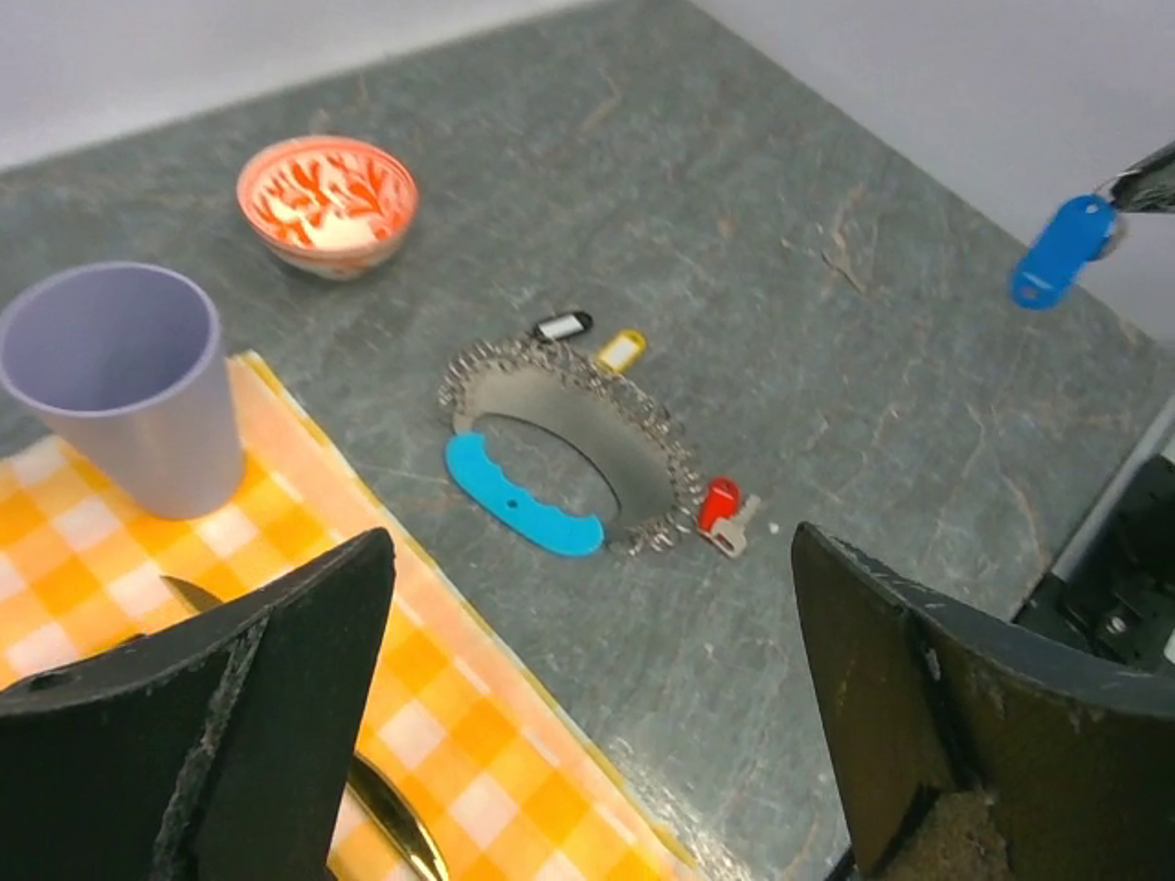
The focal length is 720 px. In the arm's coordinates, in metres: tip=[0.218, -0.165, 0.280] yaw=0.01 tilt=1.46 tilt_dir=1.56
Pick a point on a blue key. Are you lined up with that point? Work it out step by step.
Blue key: at (1062, 254)
Spot straight below the gripper: (506, 758)
Offset right in the image: about 0.200 m
Offset up in the image: about 0.157 m
Image right, in the arm's axes = (cos(yaw), sin(yaw)) = (cos(0.01), sin(0.01)) = (1.000, 0.010)
Image up, in the arm's axes = (-sin(yaw), cos(yaw)) = (-0.010, 1.000)
Move = offset right * image right + offset up * image up = 0.200 * (1.000, 0.010) + 0.157 * (-0.010, 1.000) = (0.198, 0.159) m
Target = tip + move = (0.218, -0.165) + (0.198, 0.159) = (0.416, -0.006) m
Length of the move = sqrt(0.198^2 + 0.159^2) = 0.254 m
Lined up (within 0.02 m)? 0.254 >= 0.02, so no
